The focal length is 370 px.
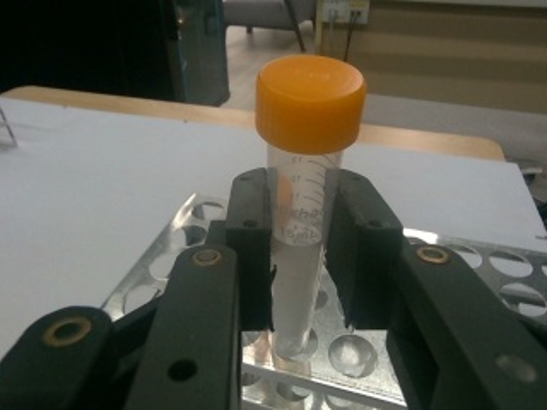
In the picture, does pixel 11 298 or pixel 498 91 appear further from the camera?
pixel 498 91

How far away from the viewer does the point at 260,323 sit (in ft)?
0.262

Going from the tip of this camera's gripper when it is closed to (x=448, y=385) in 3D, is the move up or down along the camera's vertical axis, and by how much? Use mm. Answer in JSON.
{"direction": "down", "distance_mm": 20}

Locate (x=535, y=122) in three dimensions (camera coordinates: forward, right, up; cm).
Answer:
(206.8, 146.5, 46.3)

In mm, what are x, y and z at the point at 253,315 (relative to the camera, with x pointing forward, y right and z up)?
(80, -4, -24)

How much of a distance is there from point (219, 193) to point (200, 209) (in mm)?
142

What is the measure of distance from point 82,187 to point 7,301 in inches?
5.68

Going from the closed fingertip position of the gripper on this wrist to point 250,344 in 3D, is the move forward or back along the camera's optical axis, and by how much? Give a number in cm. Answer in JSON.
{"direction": "forward", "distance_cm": 3.1}

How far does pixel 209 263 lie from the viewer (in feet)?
0.233

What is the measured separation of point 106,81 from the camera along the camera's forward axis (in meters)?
1.414

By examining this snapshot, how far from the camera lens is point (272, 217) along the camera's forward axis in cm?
8.8

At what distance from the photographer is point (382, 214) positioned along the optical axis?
3.16 inches

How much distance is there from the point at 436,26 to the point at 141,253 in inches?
54.75

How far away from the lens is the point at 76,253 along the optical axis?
29.6 cm

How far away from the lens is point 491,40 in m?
1.273

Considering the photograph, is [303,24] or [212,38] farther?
[303,24]

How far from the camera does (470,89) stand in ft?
4.523

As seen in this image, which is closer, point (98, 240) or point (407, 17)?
point (98, 240)

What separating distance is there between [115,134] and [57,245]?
0.681ft

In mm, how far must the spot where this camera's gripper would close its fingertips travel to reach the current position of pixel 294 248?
22

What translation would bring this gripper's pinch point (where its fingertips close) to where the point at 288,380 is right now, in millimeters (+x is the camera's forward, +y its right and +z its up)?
(20, -3, -56)

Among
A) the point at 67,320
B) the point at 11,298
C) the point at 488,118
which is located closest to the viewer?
the point at 67,320

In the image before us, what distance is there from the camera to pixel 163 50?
149.6cm

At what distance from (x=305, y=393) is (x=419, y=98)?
1503 mm

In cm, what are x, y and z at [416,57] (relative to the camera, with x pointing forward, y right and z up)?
(138.5, 53.3, 55.3)

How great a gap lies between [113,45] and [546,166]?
1913mm

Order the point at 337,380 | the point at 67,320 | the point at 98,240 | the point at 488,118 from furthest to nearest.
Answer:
the point at 488,118
the point at 98,240
the point at 337,380
the point at 67,320
